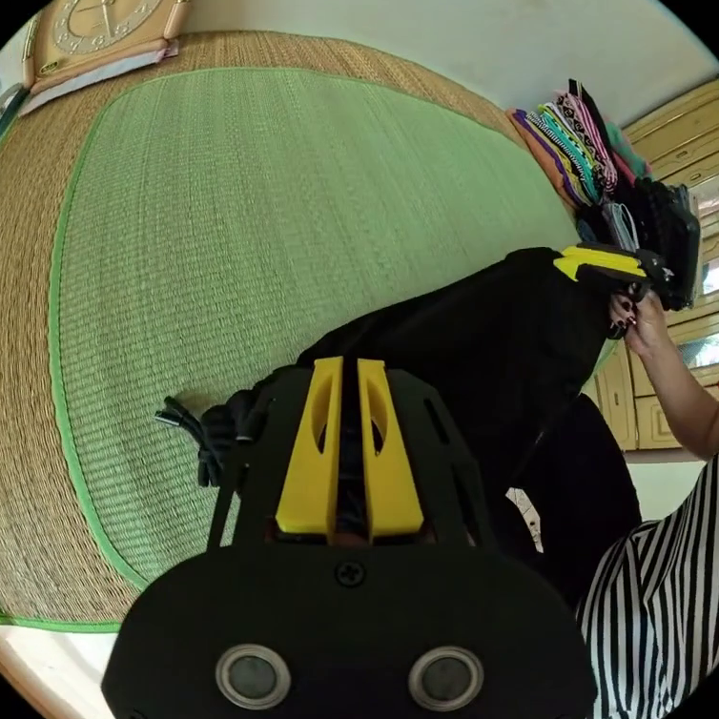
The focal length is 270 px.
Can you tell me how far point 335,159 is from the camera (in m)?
0.30

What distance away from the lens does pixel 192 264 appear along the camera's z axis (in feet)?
0.69

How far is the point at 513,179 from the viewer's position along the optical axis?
1.661 ft

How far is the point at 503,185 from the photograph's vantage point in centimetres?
46.9

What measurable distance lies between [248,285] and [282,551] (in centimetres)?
22.6

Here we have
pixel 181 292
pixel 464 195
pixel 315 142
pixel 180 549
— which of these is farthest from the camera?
pixel 464 195

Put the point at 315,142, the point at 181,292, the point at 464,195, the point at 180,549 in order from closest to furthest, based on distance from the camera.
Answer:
the point at 180,549 < the point at 181,292 < the point at 315,142 < the point at 464,195

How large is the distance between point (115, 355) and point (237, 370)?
110mm

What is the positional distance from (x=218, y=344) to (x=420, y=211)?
0.31 meters

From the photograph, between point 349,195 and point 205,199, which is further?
point 349,195

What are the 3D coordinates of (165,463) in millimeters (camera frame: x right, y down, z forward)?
(-153, 81, 169)

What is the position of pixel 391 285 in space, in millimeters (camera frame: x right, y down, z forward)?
(35, -81, 290)

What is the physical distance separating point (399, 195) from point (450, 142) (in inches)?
10.77

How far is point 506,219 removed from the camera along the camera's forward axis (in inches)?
17.05

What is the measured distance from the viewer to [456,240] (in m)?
0.35

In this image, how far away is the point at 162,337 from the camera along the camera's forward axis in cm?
18.9

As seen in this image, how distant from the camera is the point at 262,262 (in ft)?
0.78

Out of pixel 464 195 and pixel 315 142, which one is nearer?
pixel 315 142

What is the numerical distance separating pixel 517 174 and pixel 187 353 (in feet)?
2.59

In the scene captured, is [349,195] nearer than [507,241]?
Yes

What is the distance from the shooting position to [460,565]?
0.05 meters

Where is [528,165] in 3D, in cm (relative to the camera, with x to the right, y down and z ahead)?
(51.4, -59.2, 60.0)

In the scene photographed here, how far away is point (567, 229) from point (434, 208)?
0.58 meters
